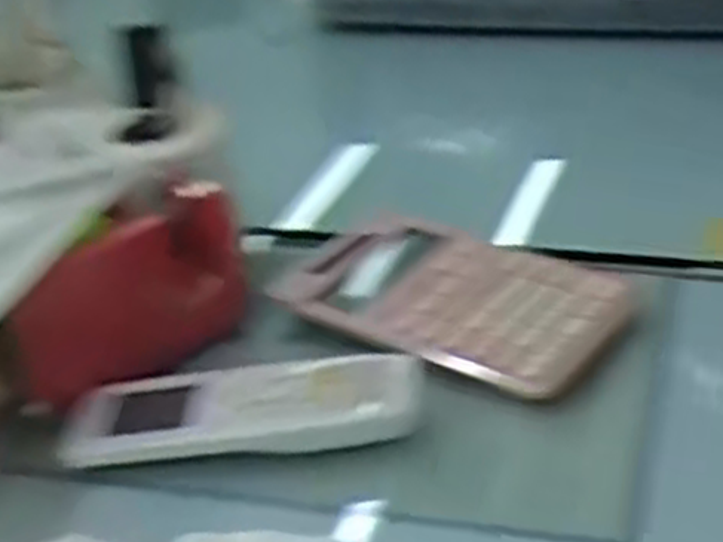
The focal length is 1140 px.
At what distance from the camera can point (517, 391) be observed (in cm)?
53.9

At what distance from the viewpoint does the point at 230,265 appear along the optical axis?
623 millimetres

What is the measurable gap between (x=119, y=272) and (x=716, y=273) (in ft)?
1.033

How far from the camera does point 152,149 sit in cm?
63.3

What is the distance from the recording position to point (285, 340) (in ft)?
1.976

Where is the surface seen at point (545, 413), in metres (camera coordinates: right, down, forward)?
(0.086, 0.067, 0.530)

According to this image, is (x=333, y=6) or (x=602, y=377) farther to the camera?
(x=333, y=6)

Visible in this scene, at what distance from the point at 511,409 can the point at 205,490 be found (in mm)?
146

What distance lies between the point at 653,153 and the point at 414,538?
2.322ft

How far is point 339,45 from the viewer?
3.706ft

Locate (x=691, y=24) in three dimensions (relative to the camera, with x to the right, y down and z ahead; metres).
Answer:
(0.270, -0.203, 0.927)

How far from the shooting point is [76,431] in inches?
21.60

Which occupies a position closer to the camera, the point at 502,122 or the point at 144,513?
the point at 144,513

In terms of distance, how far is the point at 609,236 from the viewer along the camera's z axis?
123.5cm

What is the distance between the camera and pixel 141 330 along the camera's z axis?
0.597m

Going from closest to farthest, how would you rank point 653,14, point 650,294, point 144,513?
point 144,513, point 650,294, point 653,14

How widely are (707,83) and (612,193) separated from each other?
0.205m

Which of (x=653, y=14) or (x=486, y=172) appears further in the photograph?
(x=486, y=172)

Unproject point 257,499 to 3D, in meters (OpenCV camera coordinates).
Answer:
(-0.047, 0.104, 0.526)

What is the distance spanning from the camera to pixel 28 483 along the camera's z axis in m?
0.541

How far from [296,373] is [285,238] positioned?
0.175 meters

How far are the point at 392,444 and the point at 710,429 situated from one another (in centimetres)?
14.4

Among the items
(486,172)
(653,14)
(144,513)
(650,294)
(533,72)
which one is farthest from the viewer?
(486,172)
